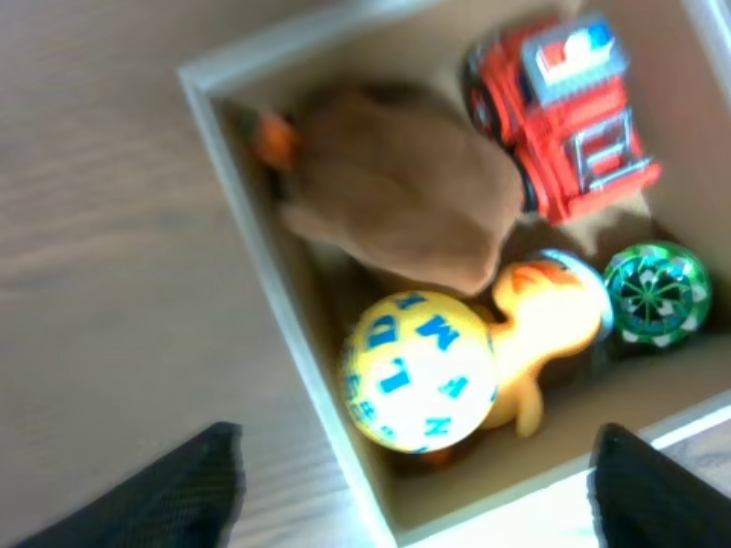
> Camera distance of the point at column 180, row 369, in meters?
The point at column 180, row 369 has a depth from the camera of 0.29 meters.
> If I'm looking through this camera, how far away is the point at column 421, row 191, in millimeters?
The point at column 421, row 191 sits 193 millimeters from the camera.
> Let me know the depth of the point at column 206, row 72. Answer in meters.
Seen from the camera, the point at column 206, row 72 lies at a depth of 0.18 meters.
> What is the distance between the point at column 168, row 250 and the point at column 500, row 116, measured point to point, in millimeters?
Straight-line distance, the point at column 168, row 250 to the point at column 500, row 116: 194 millimeters.
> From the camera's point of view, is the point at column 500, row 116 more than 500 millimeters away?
No
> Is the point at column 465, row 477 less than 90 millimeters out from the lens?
No
